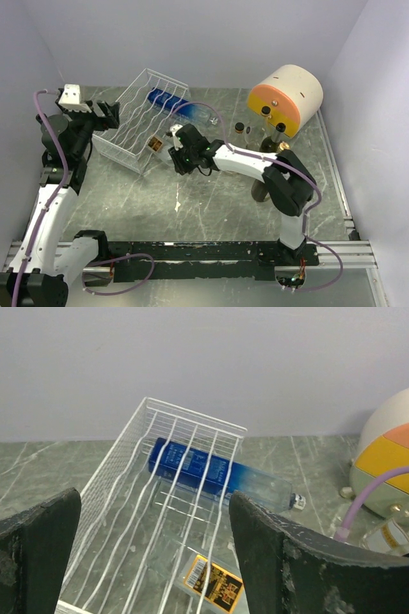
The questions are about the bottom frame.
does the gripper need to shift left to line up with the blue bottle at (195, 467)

Nope.

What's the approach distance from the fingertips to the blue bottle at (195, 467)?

The blue bottle at (195, 467): 24.2 cm.

